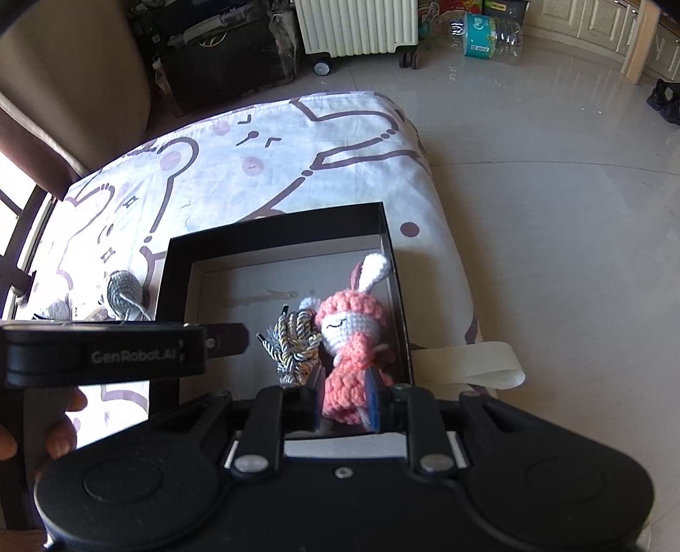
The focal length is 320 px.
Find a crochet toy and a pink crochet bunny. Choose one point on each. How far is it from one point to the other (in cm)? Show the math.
Crochet toy: pixel (293, 342), depth ≈ 23.8 cm
Pink crochet bunny: pixel (350, 319), depth ≈ 22.6 cm
Gap in the image plane ≈ 4.7 cm
Depth gap = 23.8 - 22.6 = 1.2 cm
Total distance = √(gap in the image plane² + depth gap²) = √(4.7² + 1.2²) = 4.9 cm
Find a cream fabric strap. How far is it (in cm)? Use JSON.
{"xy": [492, 364], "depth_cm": 24.2}
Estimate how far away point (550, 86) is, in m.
0.720
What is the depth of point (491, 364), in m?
0.242
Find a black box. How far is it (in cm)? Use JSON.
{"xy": [234, 273], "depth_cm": 31.2}
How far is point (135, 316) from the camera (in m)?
0.291
